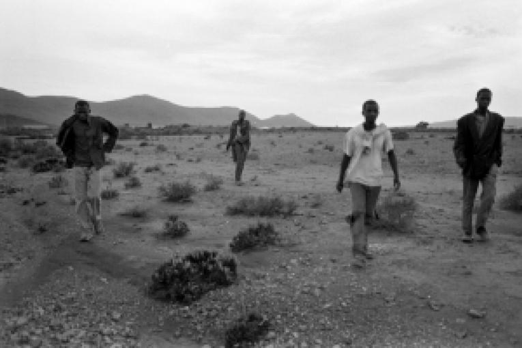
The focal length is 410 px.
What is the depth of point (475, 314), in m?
4.098
